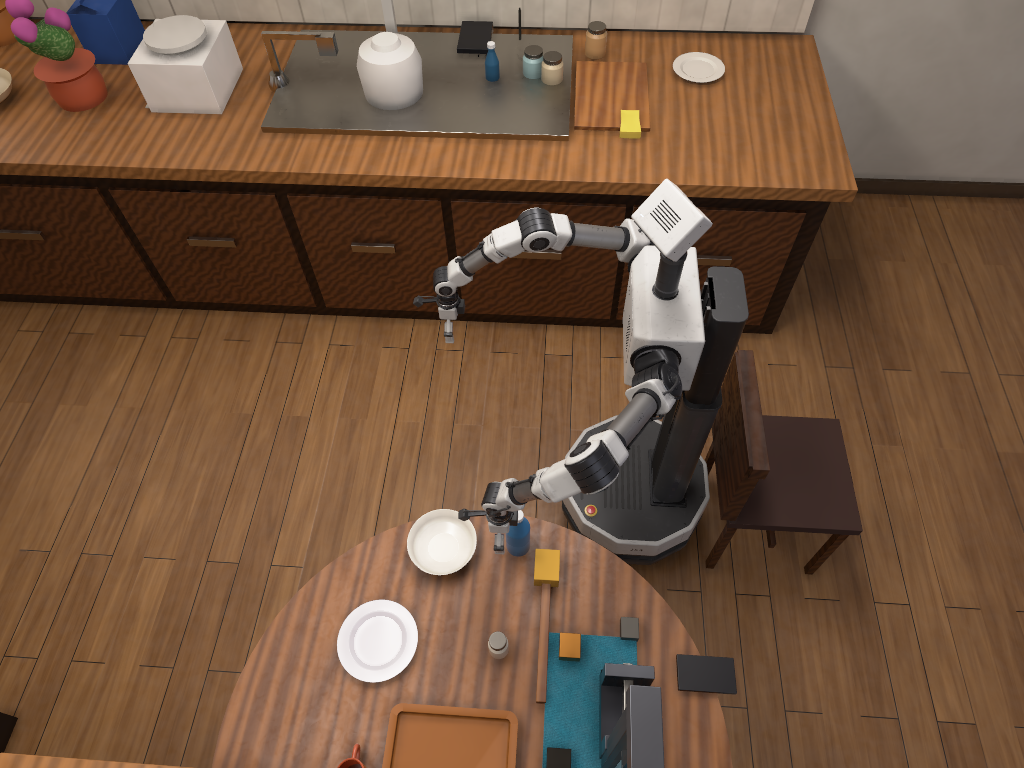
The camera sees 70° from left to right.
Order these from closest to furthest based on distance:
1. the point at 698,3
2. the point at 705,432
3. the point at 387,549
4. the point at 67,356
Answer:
1. the point at 387,549
2. the point at 705,432
3. the point at 698,3
4. the point at 67,356

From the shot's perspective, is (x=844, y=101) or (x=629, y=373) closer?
(x=629, y=373)

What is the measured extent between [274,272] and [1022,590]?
3.357 metres

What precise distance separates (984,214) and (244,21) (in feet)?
12.881

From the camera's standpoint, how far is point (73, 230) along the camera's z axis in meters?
3.218

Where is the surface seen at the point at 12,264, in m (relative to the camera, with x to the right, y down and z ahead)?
(-2.353, -0.563, 3.439)

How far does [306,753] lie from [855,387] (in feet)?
8.897

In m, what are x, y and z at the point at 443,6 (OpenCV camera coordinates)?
(-0.304, -1.678, 3.244)

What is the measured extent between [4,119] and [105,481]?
1.557 meters

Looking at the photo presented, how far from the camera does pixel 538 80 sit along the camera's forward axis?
3.054 metres

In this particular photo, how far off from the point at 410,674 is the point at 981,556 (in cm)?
230.8

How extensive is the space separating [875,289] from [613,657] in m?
2.593

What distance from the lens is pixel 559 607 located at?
203.5cm

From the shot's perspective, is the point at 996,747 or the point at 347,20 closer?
the point at 996,747

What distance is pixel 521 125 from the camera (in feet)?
9.477

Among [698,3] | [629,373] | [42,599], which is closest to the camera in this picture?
[629,373]

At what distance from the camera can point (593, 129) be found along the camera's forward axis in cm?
289.9

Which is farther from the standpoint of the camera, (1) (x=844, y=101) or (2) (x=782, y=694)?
(1) (x=844, y=101)

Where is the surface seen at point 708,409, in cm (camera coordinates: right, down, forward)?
(58.7, 7.6, 217.9)

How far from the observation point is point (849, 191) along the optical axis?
2.693 meters

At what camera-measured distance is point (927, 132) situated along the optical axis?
371.2cm

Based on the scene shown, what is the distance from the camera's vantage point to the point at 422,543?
2.134 metres

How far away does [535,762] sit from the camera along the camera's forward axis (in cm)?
181.9
